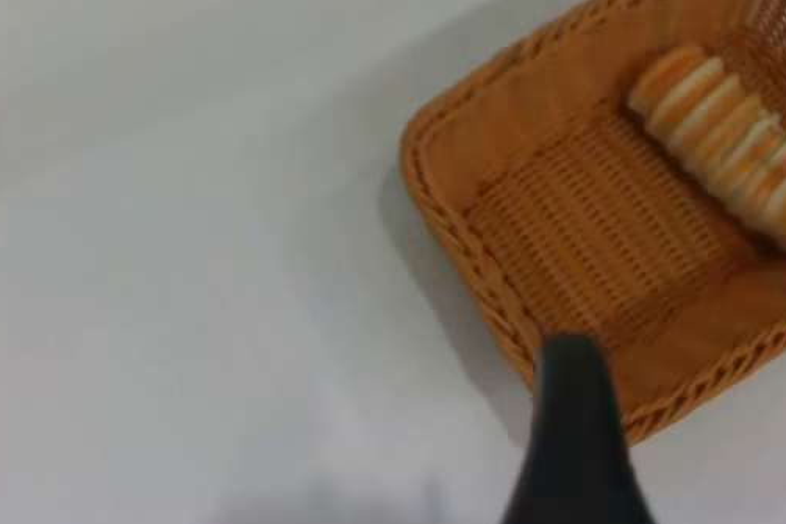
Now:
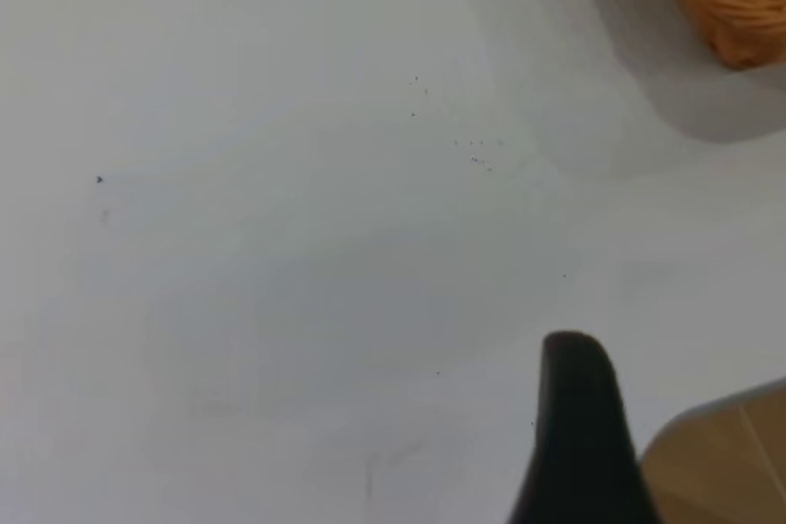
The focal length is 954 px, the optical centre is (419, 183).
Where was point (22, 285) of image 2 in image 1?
out of view
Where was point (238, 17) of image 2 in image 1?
[95, 388]
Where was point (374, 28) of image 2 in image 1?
[235, 381]
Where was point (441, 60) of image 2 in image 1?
[306, 407]
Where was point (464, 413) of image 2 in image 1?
out of view
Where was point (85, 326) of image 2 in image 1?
out of view
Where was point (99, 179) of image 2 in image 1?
out of view
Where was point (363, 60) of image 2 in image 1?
[231, 419]
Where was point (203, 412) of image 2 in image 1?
out of view
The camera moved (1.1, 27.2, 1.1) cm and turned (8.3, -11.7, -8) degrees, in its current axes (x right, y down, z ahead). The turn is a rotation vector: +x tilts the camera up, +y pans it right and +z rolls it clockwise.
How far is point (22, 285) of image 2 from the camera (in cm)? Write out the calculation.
In image 1: out of view, so can't triangulate
Depth ≈ 47.9 cm
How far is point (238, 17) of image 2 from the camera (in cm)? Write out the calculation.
In image 1: (95, 388)
Lens distortion: small
With the camera's turn undone = (95, 388) rotated by (-8.3, 11.7, 8) degrees = (258, 490)
Shift in y = 490 − 17 = 473 px
Pixels from centre = 490 − 183 = 307 px
Depth = (focal length × move down − pixels from centre × move ahead) / shift = (954 × 27.2 − 307 × 1.1) / 473 = (25948.8 − 337.7) / 473 = 25611.1 / 473 = 54.1 cm
